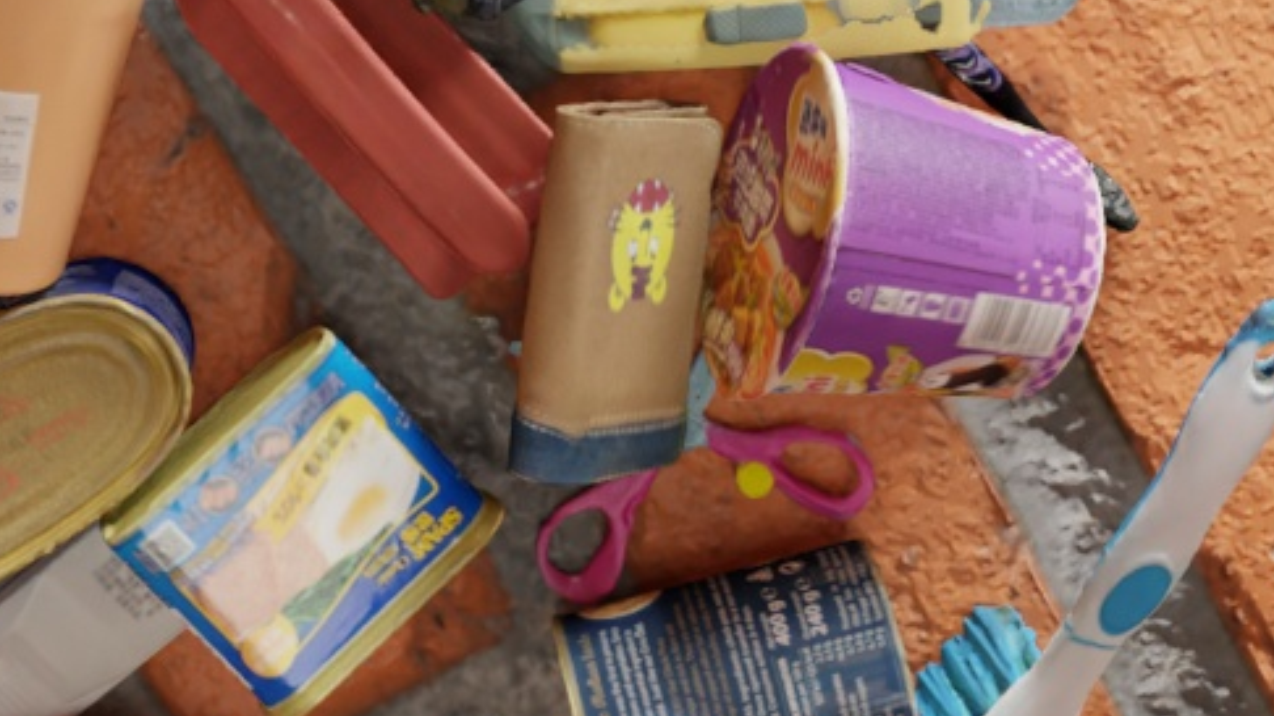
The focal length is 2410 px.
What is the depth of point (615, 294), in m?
0.732
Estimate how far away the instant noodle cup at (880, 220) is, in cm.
75.1
